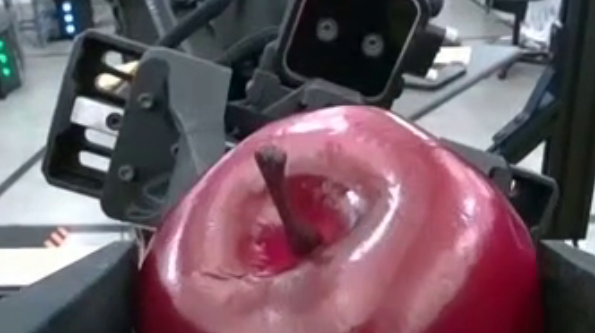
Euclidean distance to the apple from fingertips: 0.027 metres.
